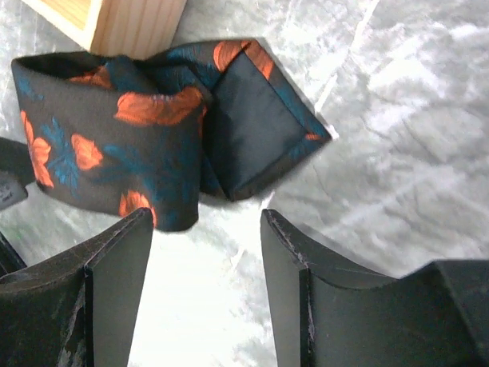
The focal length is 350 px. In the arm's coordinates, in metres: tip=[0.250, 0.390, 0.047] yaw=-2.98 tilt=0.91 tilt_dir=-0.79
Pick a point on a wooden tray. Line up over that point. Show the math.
Wooden tray: pixel (117, 17)
Going straight down, the gripper lands at: (242, 203)
Error right in the image: about -0.041 m
Error up in the image: about 0.085 m
Image right, in the arm's axes = (cos(yaw), sin(yaw)) = (cos(-2.98), sin(-2.98)) = (-0.987, -0.161)
Image up, in the arm's axes = (-sin(yaw), cos(yaw)) = (0.161, -0.987)
Move = error right * image right + error up * image up = -0.041 * (-0.987, -0.161) + 0.085 * (0.161, -0.987) = (0.054, -0.077) m
Target = tip + move = (0.250, 0.390) + (0.054, -0.077) = (0.304, 0.313) m
Distance to move = sqrt(0.054^2 + (-0.077)^2) = 0.094 m
Already lined up (within 0.02 m)? 0.094 >= 0.02, so no
